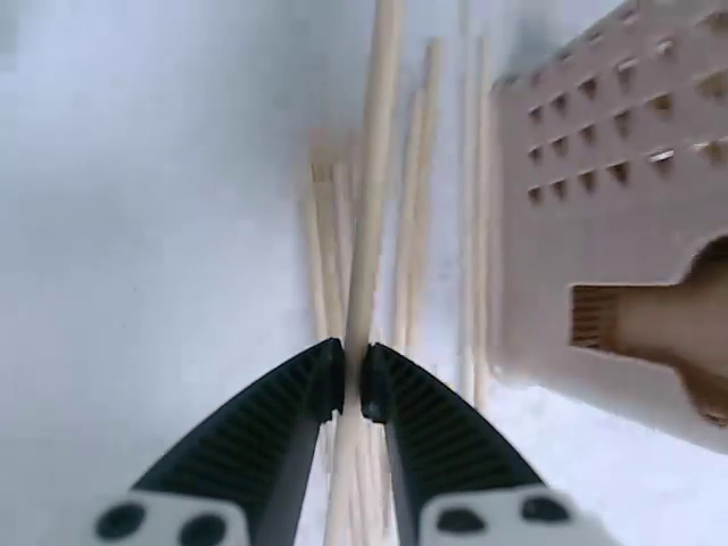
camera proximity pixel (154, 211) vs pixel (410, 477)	Pixel (410, 477)
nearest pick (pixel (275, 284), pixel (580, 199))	Pixel (580, 199)
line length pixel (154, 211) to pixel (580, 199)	16.5 cm
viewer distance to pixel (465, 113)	24.8 cm
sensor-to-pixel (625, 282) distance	17.1 cm
